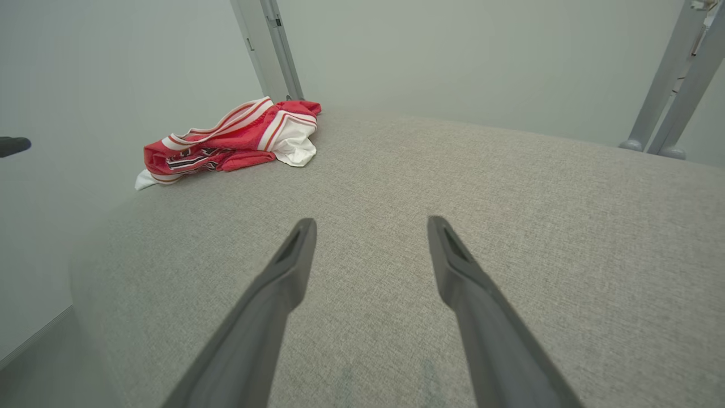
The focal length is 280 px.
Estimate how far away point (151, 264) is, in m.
0.288
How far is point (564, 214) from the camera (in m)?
0.231
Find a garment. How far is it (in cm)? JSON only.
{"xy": [263, 132], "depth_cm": 37.0}
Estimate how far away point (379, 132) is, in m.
0.413
